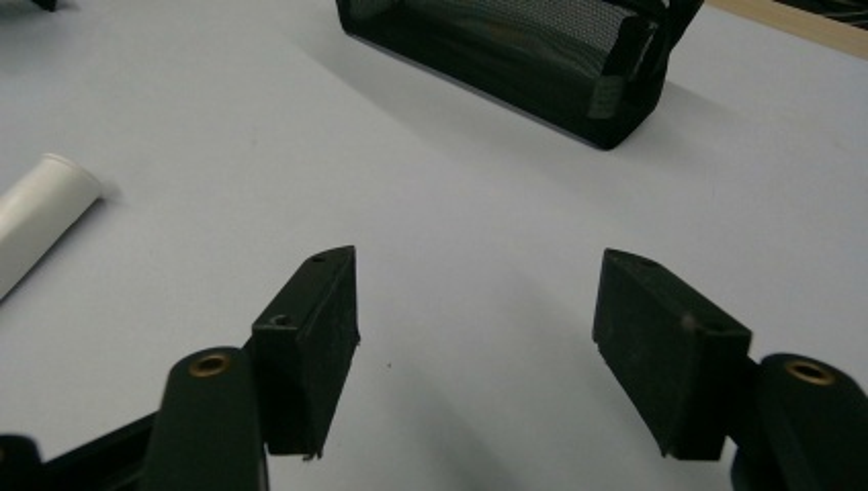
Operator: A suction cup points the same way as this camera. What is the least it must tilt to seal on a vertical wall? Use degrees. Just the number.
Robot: 53
